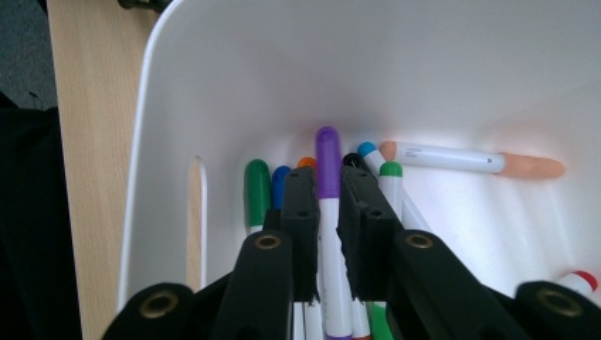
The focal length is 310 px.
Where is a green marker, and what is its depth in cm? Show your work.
Location: (257, 179)
Endpoints: (245, 196), (270, 196)
Apparent span = 270 − 245 = 25 px
Real span ≈ 1.6 cm
Distance from the camera = focal length × real span ÷ apparent span = 310 × 1.6 ÷ 25 = 19.8 cm
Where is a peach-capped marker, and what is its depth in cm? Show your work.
Location: (506, 165)
Endpoints: (379, 151), (564, 170)
Apparent span = √((564 − 379)² + (170 − 151)²) = 186 px
Real span ≈ 13.6 cm
Distance from the camera = focal length × real span ÷ apparent span = 310 × 13.6 ÷ 186 = 22.7 cm
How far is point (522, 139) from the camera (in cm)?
22.8
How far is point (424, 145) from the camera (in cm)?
23.0
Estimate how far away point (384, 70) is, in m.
0.152
